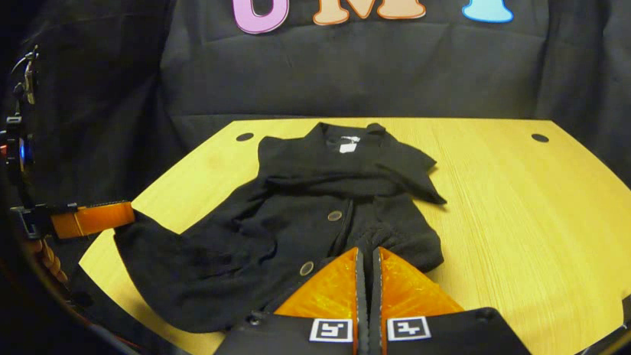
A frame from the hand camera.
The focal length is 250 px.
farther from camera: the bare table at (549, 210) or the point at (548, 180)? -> That would be the point at (548, 180).
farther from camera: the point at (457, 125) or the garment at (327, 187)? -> That would be the point at (457, 125).
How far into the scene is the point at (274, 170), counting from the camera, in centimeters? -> I'd say 43.1 centimeters.
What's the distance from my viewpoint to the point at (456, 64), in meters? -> I'd estimate 0.586 meters.
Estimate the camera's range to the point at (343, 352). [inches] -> Roughly 2.2 inches from the viewpoint.
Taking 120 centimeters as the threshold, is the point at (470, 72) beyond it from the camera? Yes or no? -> no
